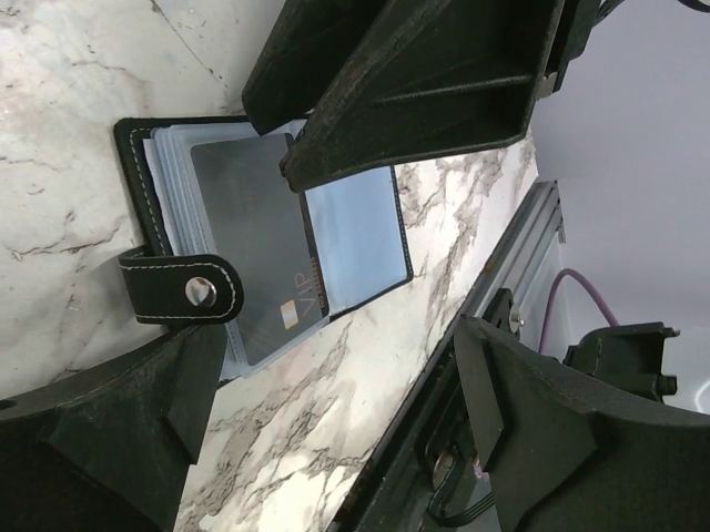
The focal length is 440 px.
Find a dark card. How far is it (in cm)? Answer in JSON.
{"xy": [257, 218], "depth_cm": 17.3}
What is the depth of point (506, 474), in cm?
10.2
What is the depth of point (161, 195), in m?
0.149
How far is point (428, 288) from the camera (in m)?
0.316
